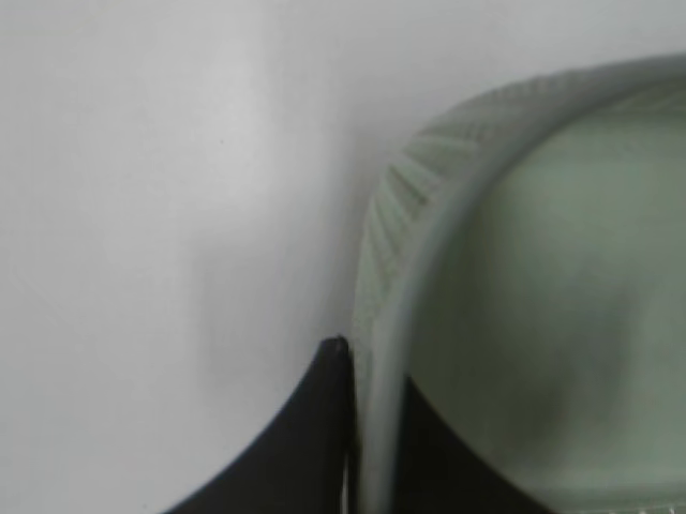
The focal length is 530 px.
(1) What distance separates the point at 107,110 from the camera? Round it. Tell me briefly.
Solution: The point at 107,110 sits 7 inches from the camera.
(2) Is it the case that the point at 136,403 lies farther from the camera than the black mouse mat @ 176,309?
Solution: I can't see the black mouse mat here.
